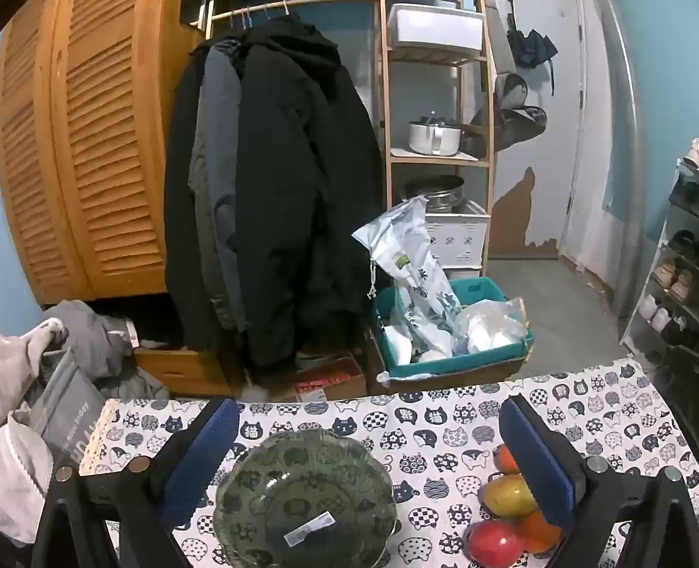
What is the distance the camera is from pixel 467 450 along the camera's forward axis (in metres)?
0.407

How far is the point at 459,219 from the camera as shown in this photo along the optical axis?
30.99 inches

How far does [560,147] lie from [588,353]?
1175 mm

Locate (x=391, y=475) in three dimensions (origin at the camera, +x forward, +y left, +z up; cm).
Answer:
(37.1, -5.4, -26.1)

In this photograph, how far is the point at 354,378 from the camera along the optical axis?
82.5 cm

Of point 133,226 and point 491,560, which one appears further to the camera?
point 133,226

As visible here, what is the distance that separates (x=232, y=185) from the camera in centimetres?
54.5

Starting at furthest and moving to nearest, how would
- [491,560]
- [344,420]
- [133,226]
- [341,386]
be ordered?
[341,386], [133,226], [344,420], [491,560]

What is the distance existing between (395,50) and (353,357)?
0.876 m

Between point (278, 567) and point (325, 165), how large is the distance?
2.220 ft

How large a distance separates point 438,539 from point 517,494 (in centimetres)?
11.5

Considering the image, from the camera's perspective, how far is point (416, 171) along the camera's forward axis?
1001 millimetres

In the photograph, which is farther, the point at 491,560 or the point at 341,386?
the point at 341,386

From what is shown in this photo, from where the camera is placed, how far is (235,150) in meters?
0.528

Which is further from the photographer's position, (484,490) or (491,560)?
(484,490)

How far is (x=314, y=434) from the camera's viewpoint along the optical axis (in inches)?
16.44

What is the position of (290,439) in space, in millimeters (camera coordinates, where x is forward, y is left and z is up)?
(425, 91, -231)

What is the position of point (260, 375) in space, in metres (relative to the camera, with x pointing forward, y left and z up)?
(0.945, 0.287, -0.285)

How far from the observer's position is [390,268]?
0.604 metres

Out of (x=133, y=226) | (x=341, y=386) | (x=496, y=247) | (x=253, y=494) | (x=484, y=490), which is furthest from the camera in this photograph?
(x=496, y=247)

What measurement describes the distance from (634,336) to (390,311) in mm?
1188

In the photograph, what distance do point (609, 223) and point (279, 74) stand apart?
1.799 m

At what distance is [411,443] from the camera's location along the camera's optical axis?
0.414 metres
